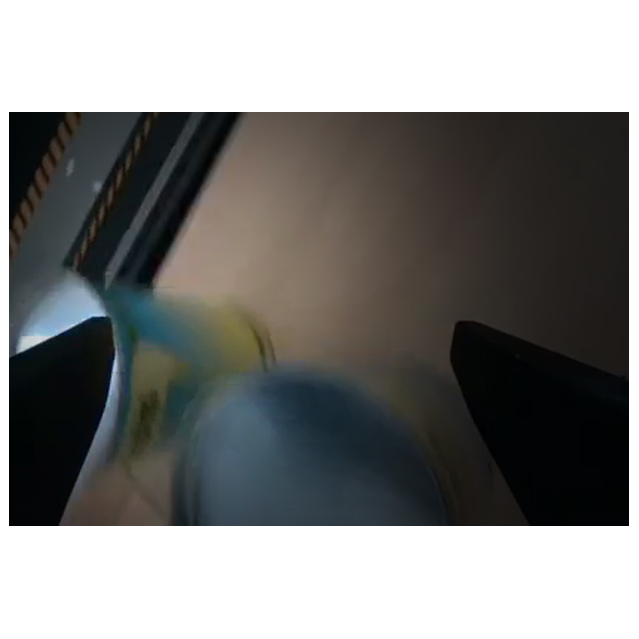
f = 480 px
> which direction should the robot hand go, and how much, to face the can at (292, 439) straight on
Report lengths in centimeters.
left: 0.1 centimetres, down: 2.0 centimetres
